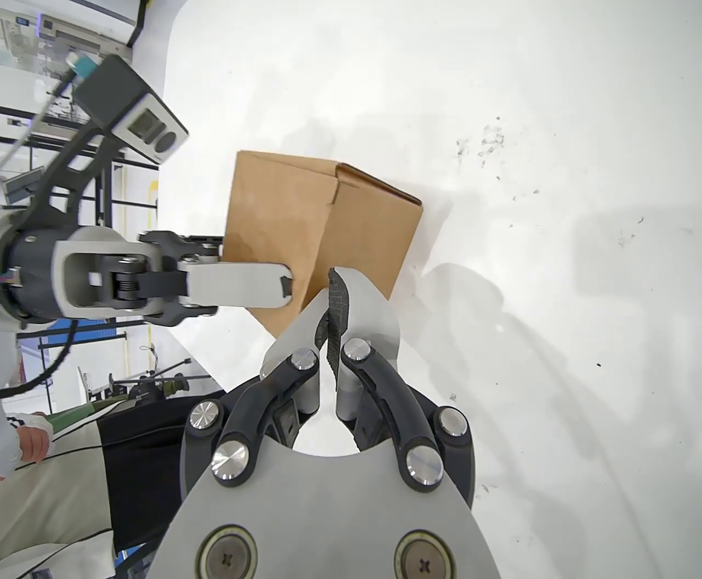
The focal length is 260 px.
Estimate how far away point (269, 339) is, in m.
0.276
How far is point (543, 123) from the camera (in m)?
0.112
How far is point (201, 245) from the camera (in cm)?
13.8
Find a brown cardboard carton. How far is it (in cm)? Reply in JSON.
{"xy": [313, 216], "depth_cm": 11.4}
